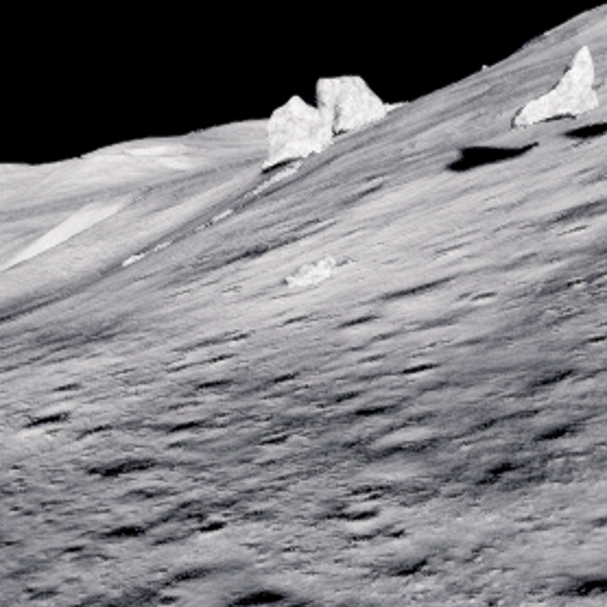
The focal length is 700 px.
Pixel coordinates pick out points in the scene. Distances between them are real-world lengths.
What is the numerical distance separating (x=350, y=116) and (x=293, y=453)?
7317cm

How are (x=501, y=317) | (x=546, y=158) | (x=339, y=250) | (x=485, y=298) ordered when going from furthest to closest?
(x=546, y=158)
(x=339, y=250)
(x=485, y=298)
(x=501, y=317)

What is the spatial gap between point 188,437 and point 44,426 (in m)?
6.13

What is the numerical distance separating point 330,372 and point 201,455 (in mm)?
4420

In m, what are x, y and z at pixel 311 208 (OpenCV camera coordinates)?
(0.13, -4.70, 39.32)

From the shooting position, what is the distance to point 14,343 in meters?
33.8

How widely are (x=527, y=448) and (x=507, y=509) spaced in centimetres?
186

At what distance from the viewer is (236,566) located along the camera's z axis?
10.6 m

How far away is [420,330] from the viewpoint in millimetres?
19048

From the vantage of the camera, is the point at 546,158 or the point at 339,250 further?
the point at 546,158

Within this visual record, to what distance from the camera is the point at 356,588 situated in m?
9.52

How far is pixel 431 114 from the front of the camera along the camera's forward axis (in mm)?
65920

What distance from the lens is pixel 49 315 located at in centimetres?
3884

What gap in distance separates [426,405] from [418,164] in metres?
27.5

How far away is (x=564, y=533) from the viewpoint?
9.84 metres

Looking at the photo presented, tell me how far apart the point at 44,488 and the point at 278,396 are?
6.13m

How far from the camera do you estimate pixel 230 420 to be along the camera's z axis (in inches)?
655

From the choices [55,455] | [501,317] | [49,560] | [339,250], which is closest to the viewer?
[49,560]

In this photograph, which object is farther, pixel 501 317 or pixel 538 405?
pixel 501 317

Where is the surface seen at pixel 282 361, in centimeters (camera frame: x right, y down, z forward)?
(-65, 171, 1979)

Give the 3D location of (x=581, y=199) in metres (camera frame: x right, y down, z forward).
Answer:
(8.62, -2.97, 25.10)

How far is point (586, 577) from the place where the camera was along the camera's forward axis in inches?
350
